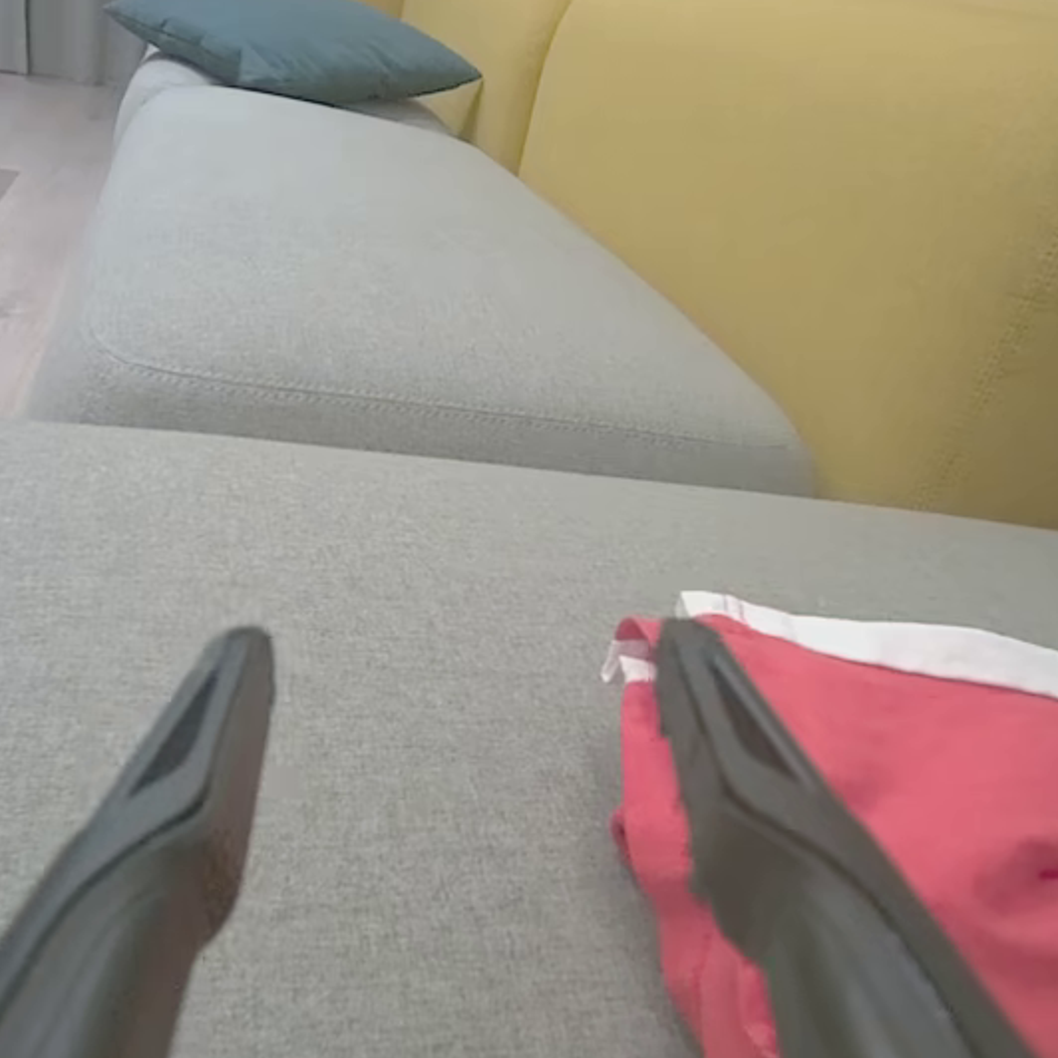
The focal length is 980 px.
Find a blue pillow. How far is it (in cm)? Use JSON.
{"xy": [293, 42], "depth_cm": 153.4}
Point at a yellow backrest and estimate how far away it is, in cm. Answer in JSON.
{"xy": [1001, 201], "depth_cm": 64.8}
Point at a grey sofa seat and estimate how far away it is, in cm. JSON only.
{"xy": [339, 295], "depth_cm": 68.8}
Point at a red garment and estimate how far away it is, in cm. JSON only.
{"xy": [965, 728], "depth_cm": 24.7}
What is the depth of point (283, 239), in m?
0.762
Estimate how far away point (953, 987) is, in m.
0.064
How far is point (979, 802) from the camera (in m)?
0.224
